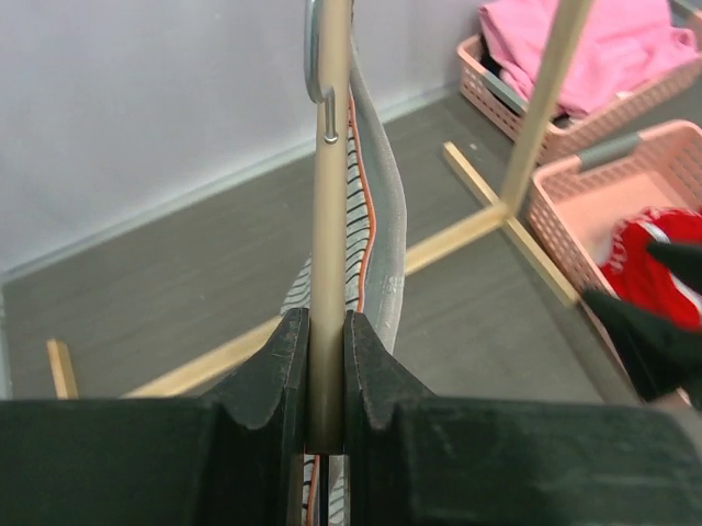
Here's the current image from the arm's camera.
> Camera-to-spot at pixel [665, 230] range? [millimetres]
506mm
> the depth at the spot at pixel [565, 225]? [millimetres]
534mm
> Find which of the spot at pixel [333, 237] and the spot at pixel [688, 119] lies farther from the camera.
the spot at pixel [688, 119]
